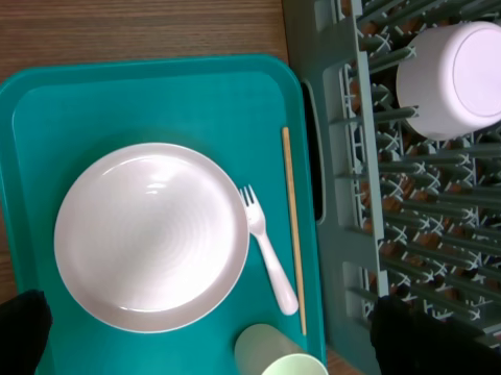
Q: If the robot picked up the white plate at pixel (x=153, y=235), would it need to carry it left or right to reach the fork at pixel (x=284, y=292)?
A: Right.
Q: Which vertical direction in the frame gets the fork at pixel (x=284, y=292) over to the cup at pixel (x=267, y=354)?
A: Down.
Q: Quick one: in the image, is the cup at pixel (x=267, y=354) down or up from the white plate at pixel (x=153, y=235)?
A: Down.
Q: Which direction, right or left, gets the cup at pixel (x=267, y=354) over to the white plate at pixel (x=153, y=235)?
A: Left.
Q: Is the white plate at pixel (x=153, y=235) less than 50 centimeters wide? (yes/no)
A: Yes.
